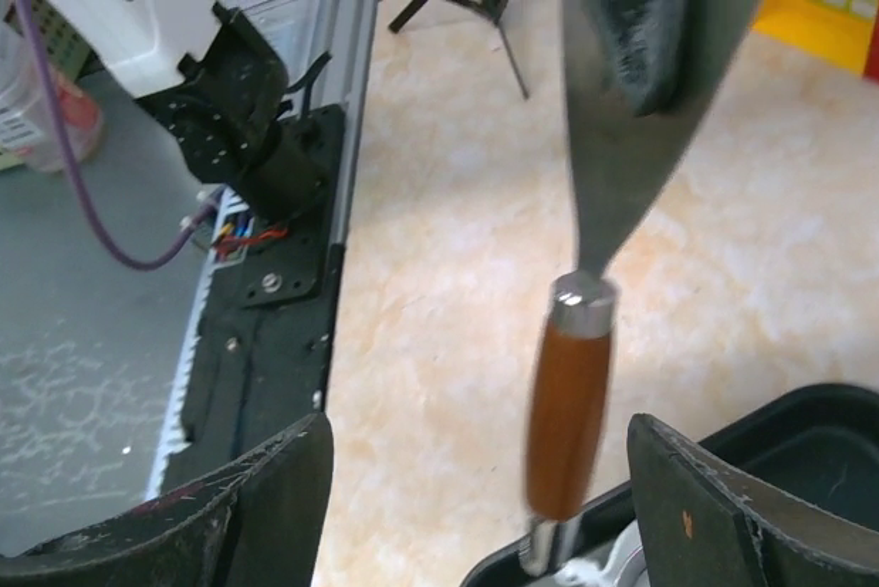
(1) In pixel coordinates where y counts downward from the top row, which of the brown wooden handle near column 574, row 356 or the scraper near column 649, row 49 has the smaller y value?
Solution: the scraper
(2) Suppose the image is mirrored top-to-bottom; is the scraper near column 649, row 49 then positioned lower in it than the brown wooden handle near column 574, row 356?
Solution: yes
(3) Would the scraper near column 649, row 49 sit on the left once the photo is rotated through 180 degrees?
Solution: yes
